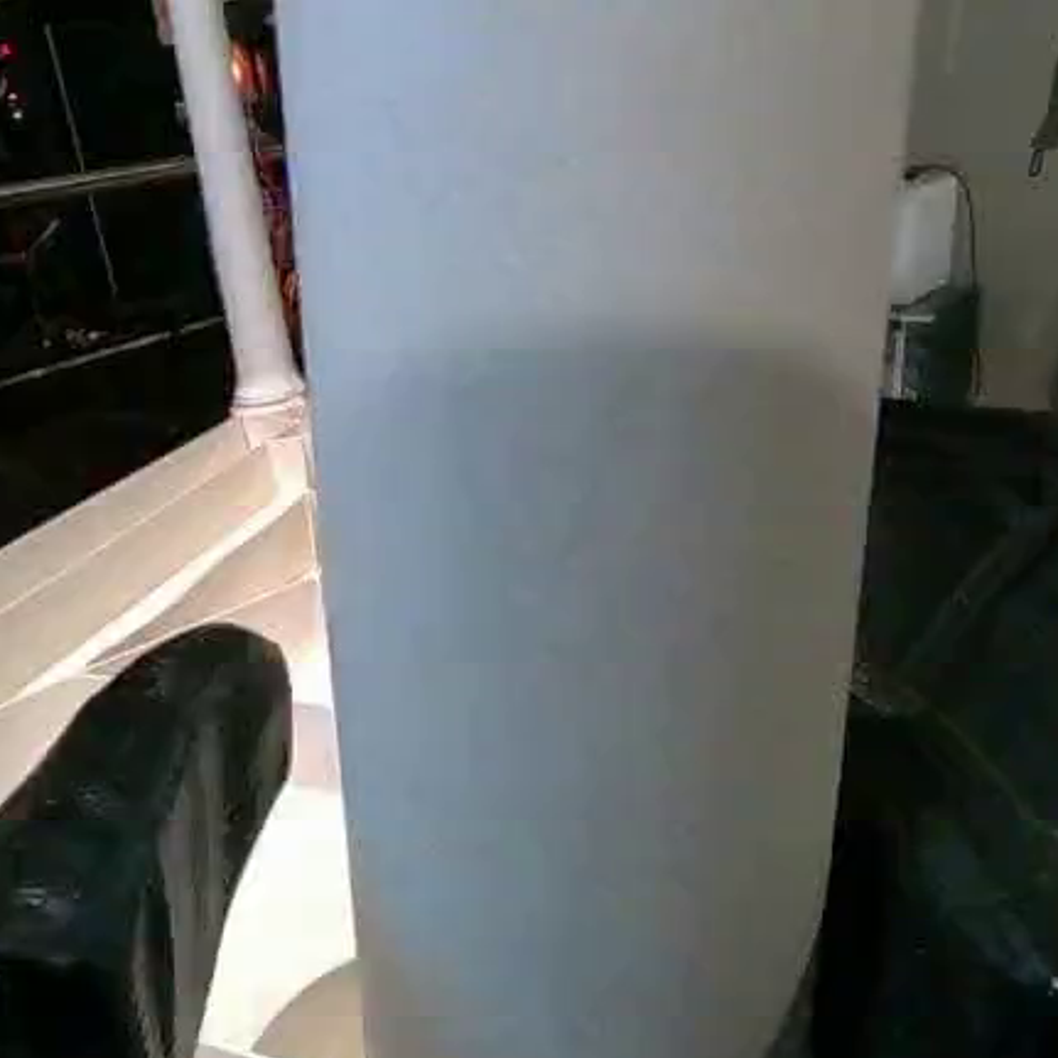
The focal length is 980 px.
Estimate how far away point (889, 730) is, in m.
0.075
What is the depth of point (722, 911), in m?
0.064
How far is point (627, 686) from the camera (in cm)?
5.8
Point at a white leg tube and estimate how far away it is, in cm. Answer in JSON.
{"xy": [592, 222], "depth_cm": 4.9}
